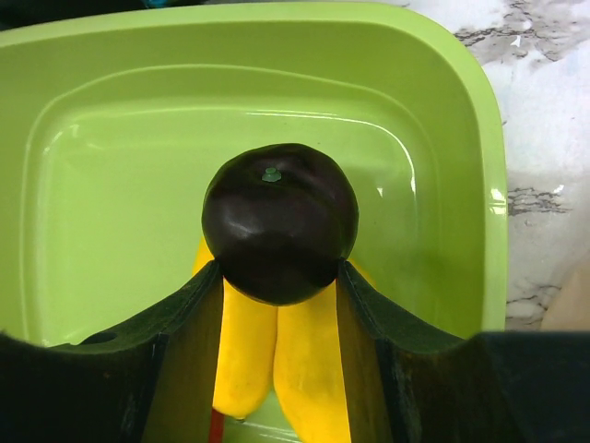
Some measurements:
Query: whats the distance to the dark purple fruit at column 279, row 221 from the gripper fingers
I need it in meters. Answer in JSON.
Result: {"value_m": 0.033}
